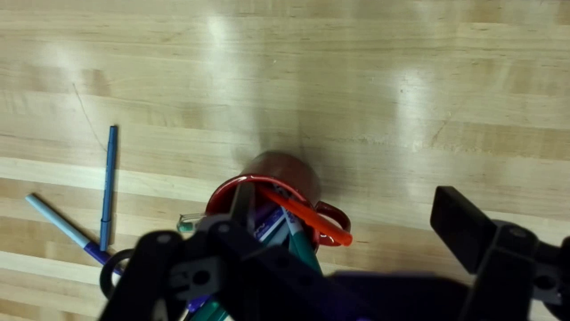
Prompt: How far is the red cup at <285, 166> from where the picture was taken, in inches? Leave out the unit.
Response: 10.9

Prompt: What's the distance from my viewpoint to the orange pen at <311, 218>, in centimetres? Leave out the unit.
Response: 22.3

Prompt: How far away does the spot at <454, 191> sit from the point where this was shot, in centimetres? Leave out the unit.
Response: 14.9

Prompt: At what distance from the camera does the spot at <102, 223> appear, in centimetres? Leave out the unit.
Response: 36.9

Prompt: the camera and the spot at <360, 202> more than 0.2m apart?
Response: Yes.

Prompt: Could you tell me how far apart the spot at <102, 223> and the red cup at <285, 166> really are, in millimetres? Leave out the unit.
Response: 235

